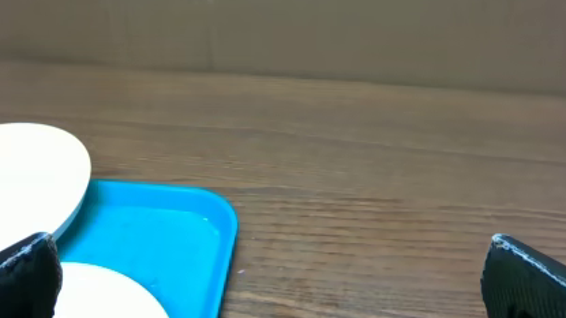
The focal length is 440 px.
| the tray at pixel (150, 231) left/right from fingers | 3.7 in to the left |
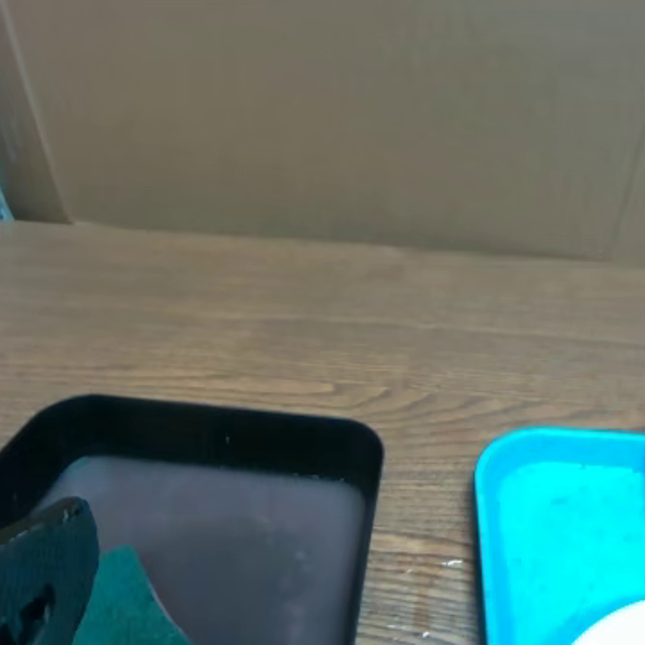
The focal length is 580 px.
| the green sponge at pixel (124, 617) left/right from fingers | 3.9 in to the left |
